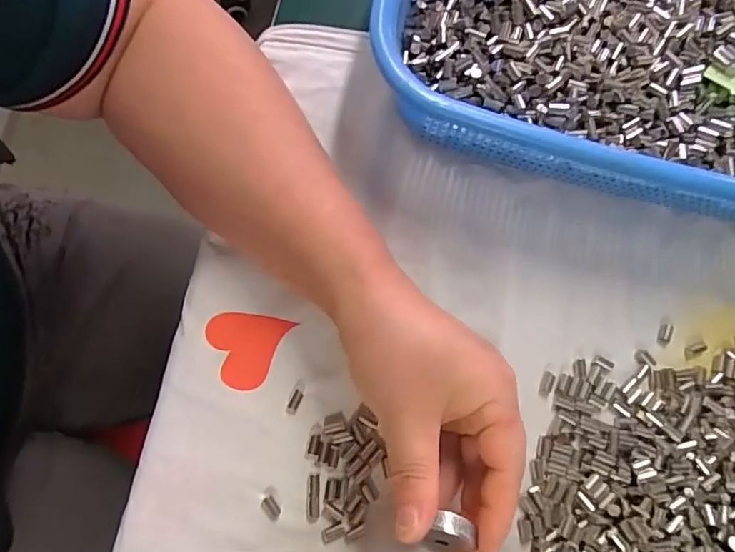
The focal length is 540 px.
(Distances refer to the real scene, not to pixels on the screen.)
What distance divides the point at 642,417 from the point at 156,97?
30.4 cm

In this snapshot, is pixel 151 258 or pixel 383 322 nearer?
pixel 383 322

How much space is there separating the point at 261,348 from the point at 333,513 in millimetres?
94

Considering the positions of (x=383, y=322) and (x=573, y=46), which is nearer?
(x=383, y=322)

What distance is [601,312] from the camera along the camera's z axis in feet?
1.015

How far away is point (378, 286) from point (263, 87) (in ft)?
0.383

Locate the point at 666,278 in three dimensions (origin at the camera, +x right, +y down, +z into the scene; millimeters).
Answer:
(177, 1, 319)

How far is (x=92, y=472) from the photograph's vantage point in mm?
465

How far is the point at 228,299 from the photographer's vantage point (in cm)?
30.1

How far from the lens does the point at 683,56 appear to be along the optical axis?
11.86 inches

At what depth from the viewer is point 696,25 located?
307 millimetres

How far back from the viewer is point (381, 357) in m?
0.237

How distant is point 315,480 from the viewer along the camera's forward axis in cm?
28.3

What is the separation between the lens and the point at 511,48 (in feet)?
0.978

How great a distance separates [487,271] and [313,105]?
14.5 centimetres

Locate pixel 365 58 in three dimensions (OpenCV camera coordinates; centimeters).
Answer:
(-0.1, -13.4, 33.2)

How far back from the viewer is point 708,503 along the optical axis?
10.81 inches

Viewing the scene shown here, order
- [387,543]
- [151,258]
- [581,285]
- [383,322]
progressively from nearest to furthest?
[383,322], [387,543], [581,285], [151,258]

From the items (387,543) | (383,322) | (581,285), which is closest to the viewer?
(383,322)

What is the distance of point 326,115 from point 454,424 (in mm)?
193

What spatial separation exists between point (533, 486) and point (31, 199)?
0.457 meters

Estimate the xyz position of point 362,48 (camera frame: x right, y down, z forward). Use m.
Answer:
(-0.003, -0.140, 0.332)

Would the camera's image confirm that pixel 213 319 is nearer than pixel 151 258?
Yes
